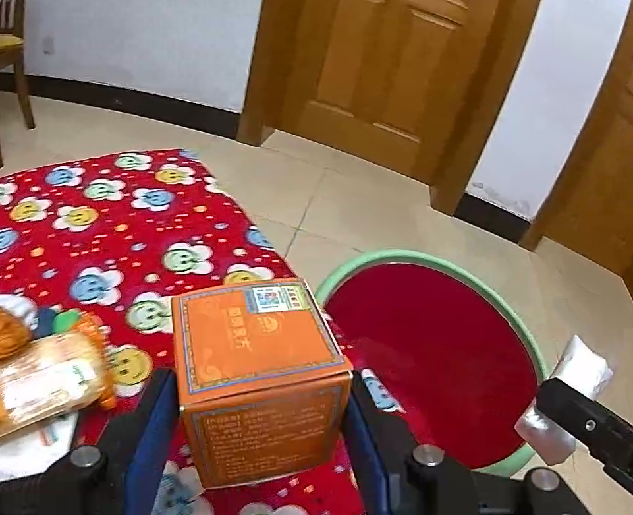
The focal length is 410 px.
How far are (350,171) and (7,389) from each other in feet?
5.518

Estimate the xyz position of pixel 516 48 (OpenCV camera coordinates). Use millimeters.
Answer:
(754, -760, 1216)

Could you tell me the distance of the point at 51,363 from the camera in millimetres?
158

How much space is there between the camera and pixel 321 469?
200 mm

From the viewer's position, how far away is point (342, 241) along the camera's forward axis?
1.341m

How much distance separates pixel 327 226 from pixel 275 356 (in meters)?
1.293

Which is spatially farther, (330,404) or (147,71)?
(147,71)

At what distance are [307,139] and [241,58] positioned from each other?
1.707ft

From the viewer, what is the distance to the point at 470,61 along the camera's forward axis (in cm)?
147.9

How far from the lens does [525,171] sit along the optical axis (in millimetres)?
1493

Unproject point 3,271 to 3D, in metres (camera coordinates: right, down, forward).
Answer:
(-0.230, 0.008, 0.235)

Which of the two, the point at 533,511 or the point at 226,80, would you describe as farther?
the point at 226,80

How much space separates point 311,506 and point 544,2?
161.7cm

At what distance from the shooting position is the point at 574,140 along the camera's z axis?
1350 mm

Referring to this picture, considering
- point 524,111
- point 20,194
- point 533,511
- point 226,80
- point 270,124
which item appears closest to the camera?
point 533,511

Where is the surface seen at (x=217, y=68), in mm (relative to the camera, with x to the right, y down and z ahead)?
(-390, -792, 1528)

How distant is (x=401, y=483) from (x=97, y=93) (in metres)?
2.089

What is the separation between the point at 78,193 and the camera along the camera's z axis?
325 mm

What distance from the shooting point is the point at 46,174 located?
0.334 metres

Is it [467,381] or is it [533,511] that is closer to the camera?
[533,511]

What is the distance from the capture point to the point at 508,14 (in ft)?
3.978

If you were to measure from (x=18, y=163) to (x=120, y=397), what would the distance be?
5.057ft

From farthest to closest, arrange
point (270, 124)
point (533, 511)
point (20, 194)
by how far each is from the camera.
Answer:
point (270, 124) → point (20, 194) → point (533, 511)
